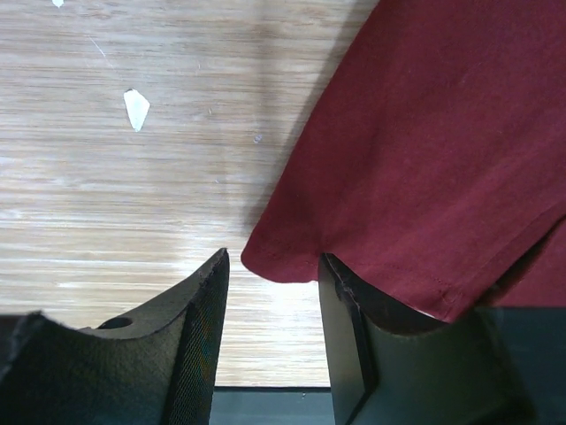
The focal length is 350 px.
viewer distance to the small white fleck:
13.2 centimetres
approx. length of the small white fleck:
1.3 centimetres
